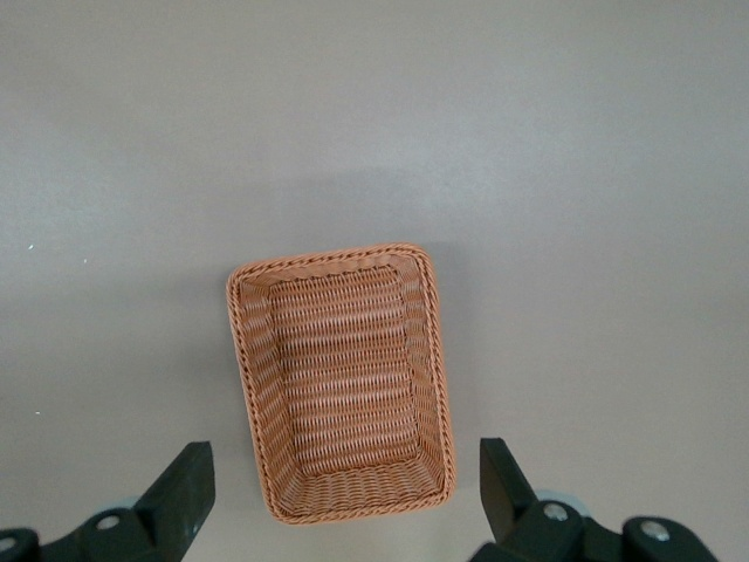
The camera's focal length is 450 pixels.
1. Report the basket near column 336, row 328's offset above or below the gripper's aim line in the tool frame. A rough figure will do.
Move the gripper 5 cm down.
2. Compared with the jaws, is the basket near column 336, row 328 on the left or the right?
I'm going with left.
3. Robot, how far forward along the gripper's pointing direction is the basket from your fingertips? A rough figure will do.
About 42 cm, forward only.
